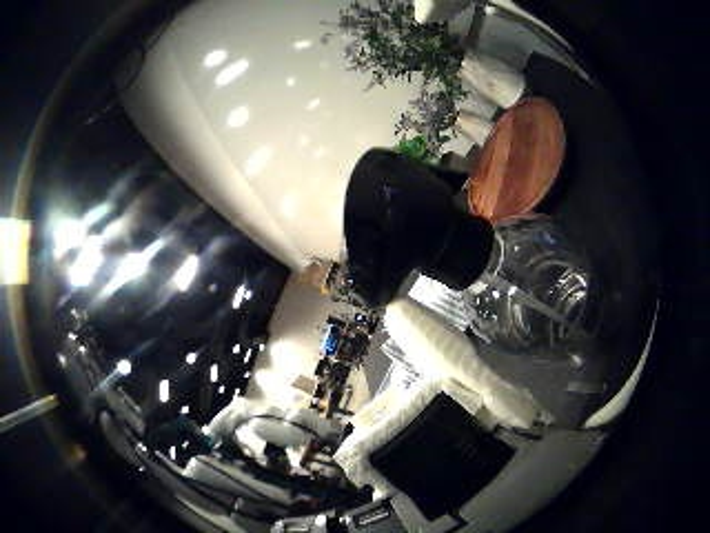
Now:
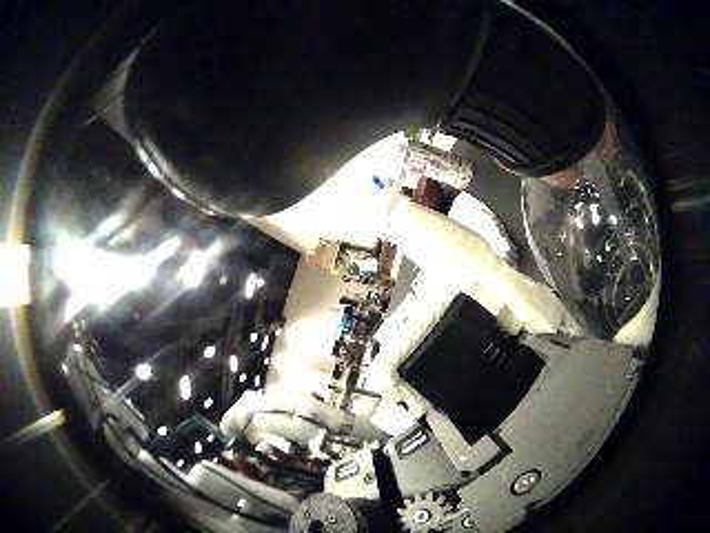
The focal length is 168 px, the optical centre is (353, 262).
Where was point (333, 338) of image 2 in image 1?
[318, 358]
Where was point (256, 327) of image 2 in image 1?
[239, 339]
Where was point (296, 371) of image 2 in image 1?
[277, 388]
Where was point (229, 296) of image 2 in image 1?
[217, 305]
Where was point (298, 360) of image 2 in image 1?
[279, 377]
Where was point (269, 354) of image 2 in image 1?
[251, 367]
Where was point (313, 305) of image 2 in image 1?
[300, 322]
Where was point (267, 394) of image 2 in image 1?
[246, 408]
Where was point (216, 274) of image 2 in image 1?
[207, 280]
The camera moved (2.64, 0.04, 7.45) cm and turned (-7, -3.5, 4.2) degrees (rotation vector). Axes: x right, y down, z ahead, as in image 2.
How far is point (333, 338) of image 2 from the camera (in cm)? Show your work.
Match in image 1: (318, 358)
Lens distortion: too large to triangulate
Estimated depth: about 552.0 cm
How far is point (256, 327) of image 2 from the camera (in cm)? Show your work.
Match in image 1: (239, 339)
Lens distortion: too large to triangulate
Estimated depth: about 467.9 cm
